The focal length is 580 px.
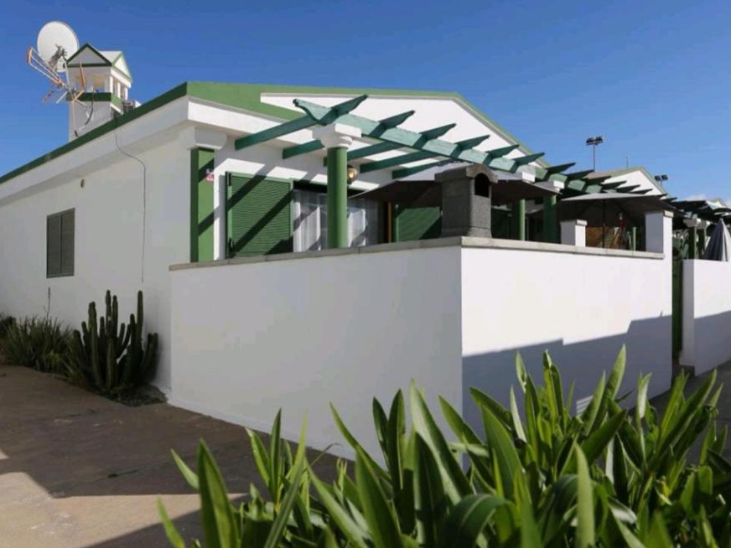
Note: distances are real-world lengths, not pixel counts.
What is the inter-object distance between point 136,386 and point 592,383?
5876mm

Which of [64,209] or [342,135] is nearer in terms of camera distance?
[342,135]

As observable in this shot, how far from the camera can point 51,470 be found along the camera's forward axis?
16.0ft

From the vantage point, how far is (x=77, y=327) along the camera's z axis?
33.9ft

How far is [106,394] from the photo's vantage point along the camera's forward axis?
25.7ft

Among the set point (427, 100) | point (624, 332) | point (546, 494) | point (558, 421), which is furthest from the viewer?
point (427, 100)

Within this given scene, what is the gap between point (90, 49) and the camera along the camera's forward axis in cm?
1833

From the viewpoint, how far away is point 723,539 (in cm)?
145

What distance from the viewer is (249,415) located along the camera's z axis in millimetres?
6200

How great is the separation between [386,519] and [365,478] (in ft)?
0.35

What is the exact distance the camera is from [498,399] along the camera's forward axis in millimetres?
4635

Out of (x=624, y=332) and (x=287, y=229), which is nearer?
(x=624, y=332)

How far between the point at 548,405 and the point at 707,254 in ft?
35.8

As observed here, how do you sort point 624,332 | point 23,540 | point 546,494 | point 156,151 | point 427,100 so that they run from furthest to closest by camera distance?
point 427,100 → point 156,151 → point 624,332 → point 23,540 → point 546,494

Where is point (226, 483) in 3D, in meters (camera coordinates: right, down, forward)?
(-1.06, 1.60, 4.45)

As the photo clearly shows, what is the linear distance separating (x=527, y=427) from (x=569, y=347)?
3759 mm

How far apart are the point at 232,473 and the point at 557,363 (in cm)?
304

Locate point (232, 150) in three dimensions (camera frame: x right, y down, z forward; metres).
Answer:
(-1.78, -1.66, 7.79)

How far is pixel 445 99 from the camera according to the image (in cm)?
1022

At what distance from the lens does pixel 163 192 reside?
810cm

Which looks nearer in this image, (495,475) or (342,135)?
(495,475)

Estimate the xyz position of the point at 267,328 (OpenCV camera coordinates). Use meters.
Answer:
(-1.00, 0.56, 5.98)

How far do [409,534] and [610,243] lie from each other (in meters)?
14.5
